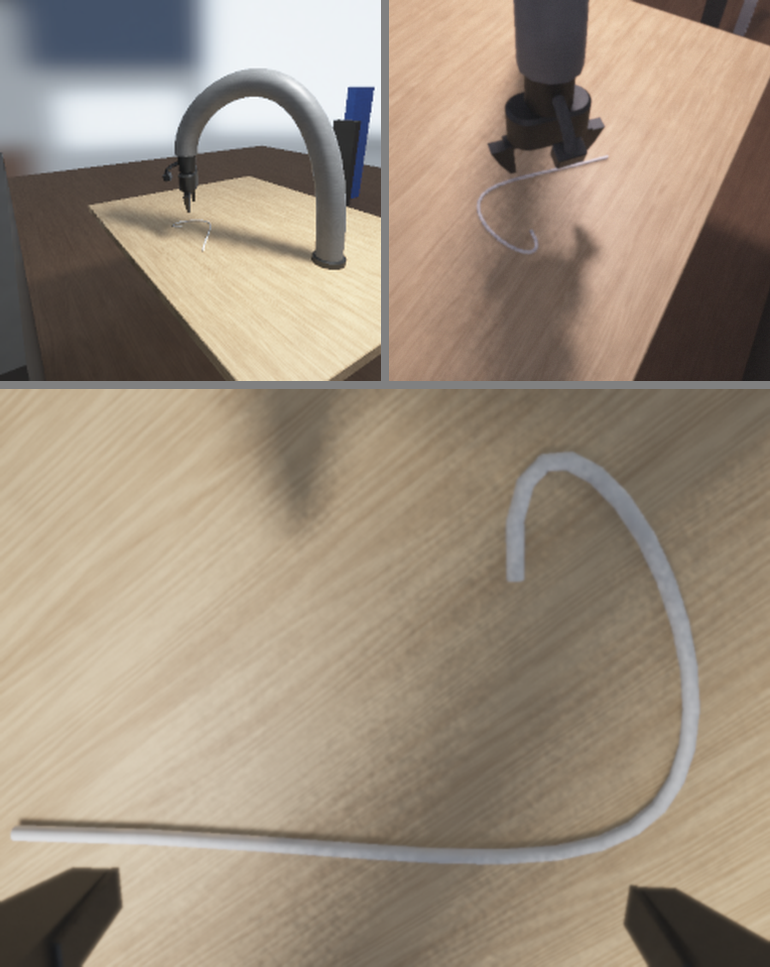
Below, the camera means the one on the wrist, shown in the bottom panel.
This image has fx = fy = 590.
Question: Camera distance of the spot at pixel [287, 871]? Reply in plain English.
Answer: That's 0.221 m.

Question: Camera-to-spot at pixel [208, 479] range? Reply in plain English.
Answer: The depth is 0.175 m.

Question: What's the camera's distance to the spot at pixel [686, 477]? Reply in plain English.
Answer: 0.177 m.

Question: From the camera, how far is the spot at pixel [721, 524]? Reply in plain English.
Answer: Maybe 0.182 m.

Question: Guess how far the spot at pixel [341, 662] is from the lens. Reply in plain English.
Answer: Its depth is about 0.195 m.

